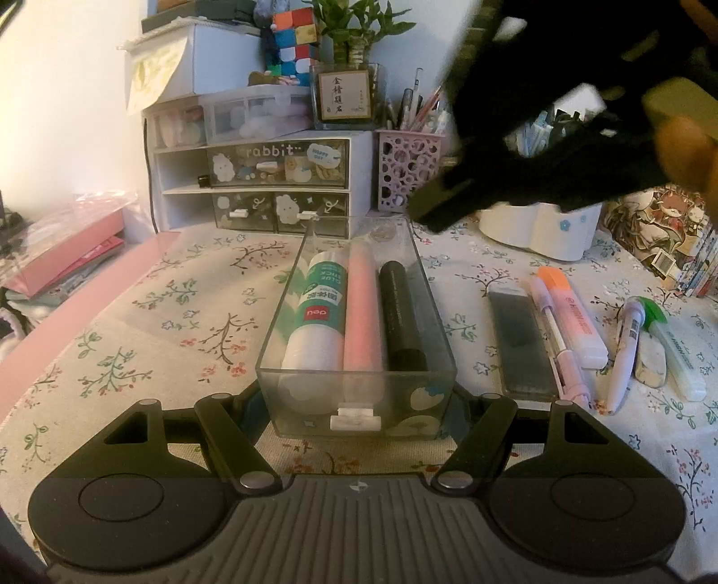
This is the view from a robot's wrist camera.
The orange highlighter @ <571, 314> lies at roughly 19.3 centimetres from the camera.
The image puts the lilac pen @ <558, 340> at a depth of 17.9 centimetres.
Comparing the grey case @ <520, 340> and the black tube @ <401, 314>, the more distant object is the grey case.
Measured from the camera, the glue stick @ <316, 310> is 16.3 centimetres away.
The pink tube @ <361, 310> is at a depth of 16.5 centimetres.
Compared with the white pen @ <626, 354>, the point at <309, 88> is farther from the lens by 14.7 centimetres.
